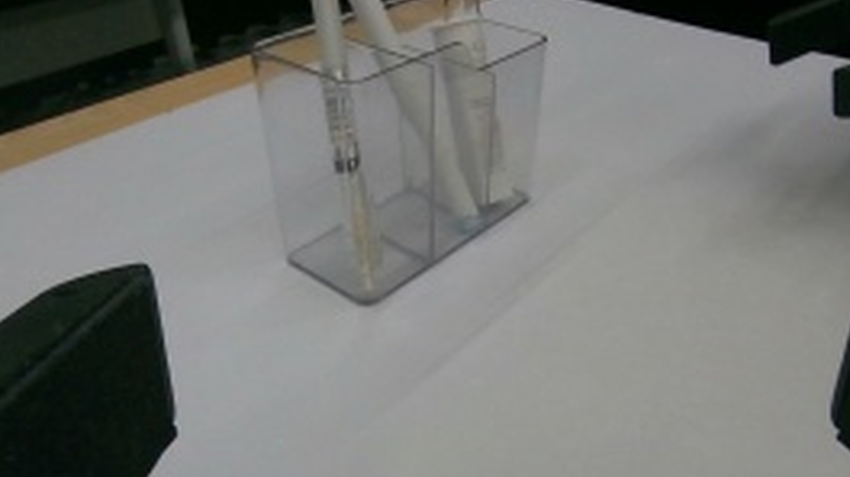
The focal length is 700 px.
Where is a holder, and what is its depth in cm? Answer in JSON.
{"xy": [400, 140], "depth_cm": 27.7}
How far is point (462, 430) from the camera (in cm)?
25.6
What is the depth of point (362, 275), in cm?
30.1
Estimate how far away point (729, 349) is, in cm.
29.0
